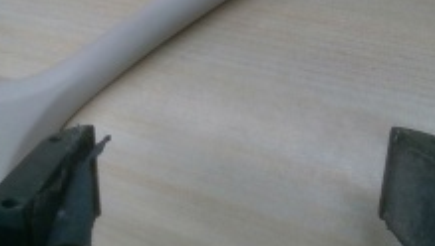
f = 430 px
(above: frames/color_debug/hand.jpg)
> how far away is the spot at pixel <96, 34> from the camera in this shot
15.8 centimeters
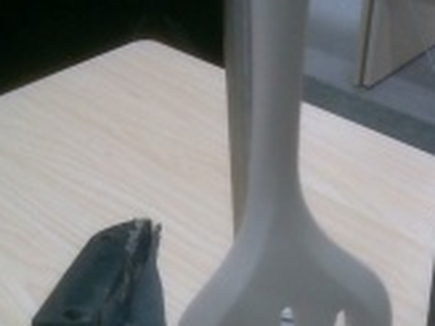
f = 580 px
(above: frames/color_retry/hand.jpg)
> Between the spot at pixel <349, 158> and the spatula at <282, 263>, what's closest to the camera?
the spatula at <282, 263>
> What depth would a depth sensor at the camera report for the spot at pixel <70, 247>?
46.5 centimeters
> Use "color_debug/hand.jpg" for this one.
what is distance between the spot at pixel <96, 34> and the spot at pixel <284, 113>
7.5 centimeters
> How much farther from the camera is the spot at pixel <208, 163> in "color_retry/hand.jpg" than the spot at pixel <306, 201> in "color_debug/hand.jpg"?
42.5 centimeters
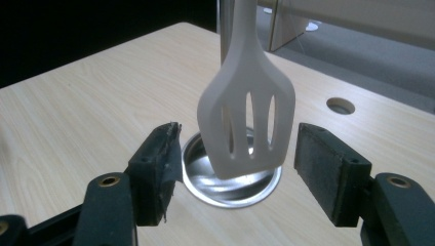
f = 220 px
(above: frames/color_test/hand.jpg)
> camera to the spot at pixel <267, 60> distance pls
14.3 centimeters
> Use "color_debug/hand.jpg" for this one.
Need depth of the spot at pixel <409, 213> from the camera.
8.8 centimeters
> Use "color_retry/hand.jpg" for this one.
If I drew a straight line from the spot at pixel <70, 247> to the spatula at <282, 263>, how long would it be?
33.0 centimeters
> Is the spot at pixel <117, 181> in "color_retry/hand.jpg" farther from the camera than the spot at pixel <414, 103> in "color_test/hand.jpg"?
no
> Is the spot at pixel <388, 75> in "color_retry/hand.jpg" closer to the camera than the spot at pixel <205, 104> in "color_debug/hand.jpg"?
no
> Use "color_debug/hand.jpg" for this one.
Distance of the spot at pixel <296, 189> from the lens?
13.0 centimeters
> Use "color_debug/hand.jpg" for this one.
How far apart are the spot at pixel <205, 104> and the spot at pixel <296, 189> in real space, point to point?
4.0 centimeters
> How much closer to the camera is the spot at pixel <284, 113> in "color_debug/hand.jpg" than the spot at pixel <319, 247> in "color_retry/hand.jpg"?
3.3 centimeters
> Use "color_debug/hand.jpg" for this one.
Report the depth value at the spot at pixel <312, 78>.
14.0 centimeters
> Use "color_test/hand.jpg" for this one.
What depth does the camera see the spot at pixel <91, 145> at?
35.3 centimeters
